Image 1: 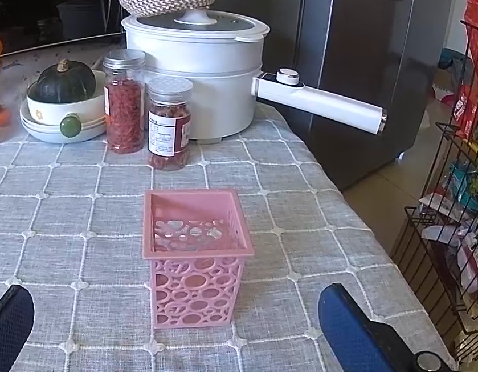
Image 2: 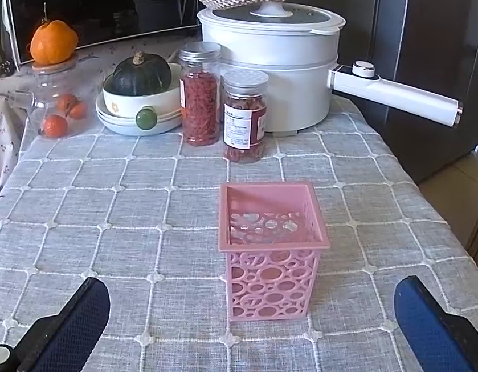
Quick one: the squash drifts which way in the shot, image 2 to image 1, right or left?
Left
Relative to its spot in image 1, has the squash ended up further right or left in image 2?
Right
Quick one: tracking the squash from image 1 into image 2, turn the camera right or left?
Right
